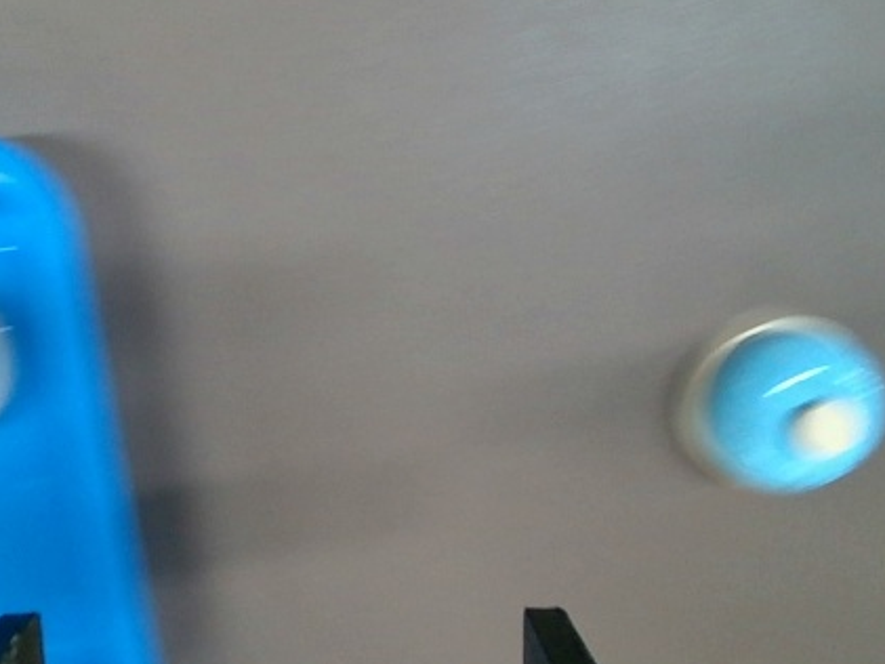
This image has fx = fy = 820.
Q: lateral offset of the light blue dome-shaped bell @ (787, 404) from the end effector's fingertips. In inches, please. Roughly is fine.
Right by 6 in.
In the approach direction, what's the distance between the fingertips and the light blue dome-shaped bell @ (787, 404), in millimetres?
Approx. 109 mm.
